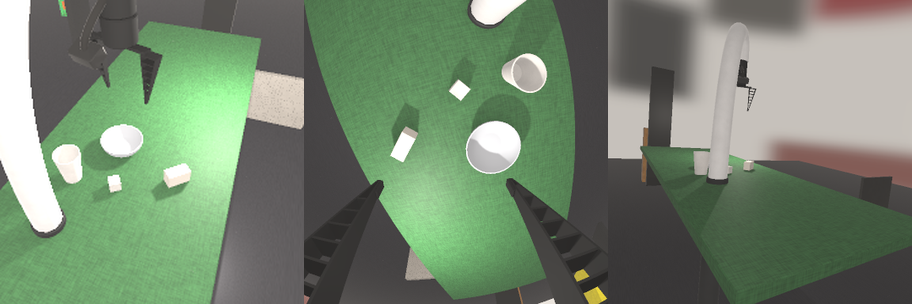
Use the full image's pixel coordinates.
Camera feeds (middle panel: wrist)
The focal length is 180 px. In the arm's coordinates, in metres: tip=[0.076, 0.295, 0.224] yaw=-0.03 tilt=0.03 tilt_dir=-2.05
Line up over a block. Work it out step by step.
Block: at (459, 89)
Where the gripper would land: (445, 108)
Gap right in the picture ≈ 0.031 m
Gap up in the picture ≈ 0.048 m
Picture right, in the arm's axes = (cos(yaw), sin(yaw)) = (cos(-0.03), sin(-0.03)) = (1.000, -0.030)
Picture up, in the arm's axes = (-sin(yaw), cos(yaw)) = (0.030, 1.000)
Move = gap right * picture right + gap up * picture up = 0.031 * (1.000, -0.030) + 0.048 * (0.030, 1.000) = (0.032, 0.047) m
Target = tip + move = (0.076, 0.295) + (0.032, 0.047) = (0.108, 0.342) m
Distance to move = sqrt(0.032^2 + 0.047^2) = 0.057 m
Lined up before moving (within 0.02 m)? 0.057 >= 0.02, so no
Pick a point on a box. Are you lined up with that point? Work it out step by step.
Box: at (403, 143)
Where the gripper would land: (445, 108)
Gap right in the picture ≈ -0.101 m
Gap up in the picture ≈ -0.074 m
Picture right, in the arm's axes = (cos(yaw), sin(yaw)) = (cos(-0.03), sin(-0.03)) = (1.000, -0.030)
Picture up, in the arm's axes = (-sin(yaw), cos(yaw)) = (0.030, 1.000)
Move = gap right * picture right + gap up * picture up = -0.101 * (1.000, -0.030) + (-0.074) * (0.030, 1.000) = (-0.103, -0.071) m
Target = tip + move = (0.076, 0.295) + (-0.103, -0.071) = (-0.027, 0.224) m
Distance to move = sqrt((-0.103)^2 + (-0.071)^2) = 0.125 m
Lined up (within 0.02 m)? 0.125 >= 0.02, so no
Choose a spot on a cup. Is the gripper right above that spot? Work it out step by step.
Cup: at (525, 72)
Where the gripper would land: (445, 108)
Gap right in the picture ≈ 0.189 m
Gap up in the picture ≈ 0.096 m
Picture right, in the arm's axes = (cos(yaw), sin(yaw)) = (cos(-0.03), sin(-0.03)) = (1.000, -0.030)
Picture up, in the arm's axes = (-sin(yaw), cos(yaw)) = (0.030, 1.000)
Move = gap right * picture right + gap up * picture up = 0.189 * (1.000, -0.030) + 0.096 * (0.030, 1.000) = (0.192, 0.090) m
Target = tip + move = (0.076, 0.295) + (0.192, 0.090) = (0.268, 0.385) m
Distance to move = sqrt(0.192^2 + 0.090^2) = 0.212 m
Lined up (within 0.02 m)? 0.212 >= 0.02, so no
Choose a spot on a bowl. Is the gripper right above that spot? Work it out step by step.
Bowl: at (493, 147)
Where the gripper would land: (445, 108)
Gap right in the picture ≈ 0.125 m
Gap up in the picture ≈ -0.103 m
Picture right, in the arm's axes = (cos(yaw), sin(yaw)) = (cos(-0.03), sin(-0.03)) = (1.000, -0.030)
Picture up, in the arm's axes = (-sin(yaw), cos(yaw)) = (0.030, 1.000)
Move = gap right * picture right + gap up * picture up = 0.125 * (1.000, -0.030) + (-0.103) * (0.030, 1.000) = (0.122, -0.107) m
Target = tip + move = (0.076, 0.295) + (0.122, -0.107) = (0.198, 0.188) m
Distance to move = sqrt(0.122^2 + (-0.107)^2) = 0.162 m
Lined up (within 0.02 m)? 0.162 >= 0.02, so no
